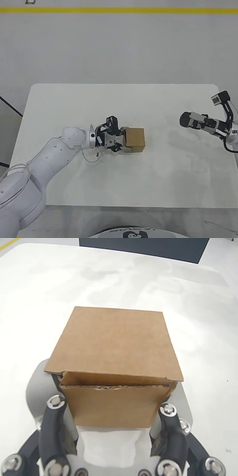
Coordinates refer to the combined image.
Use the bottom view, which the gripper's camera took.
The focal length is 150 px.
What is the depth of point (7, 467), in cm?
7.0
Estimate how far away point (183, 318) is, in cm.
27.2
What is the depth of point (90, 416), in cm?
12.2
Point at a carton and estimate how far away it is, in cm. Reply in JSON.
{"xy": [114, 346], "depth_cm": 10.5}
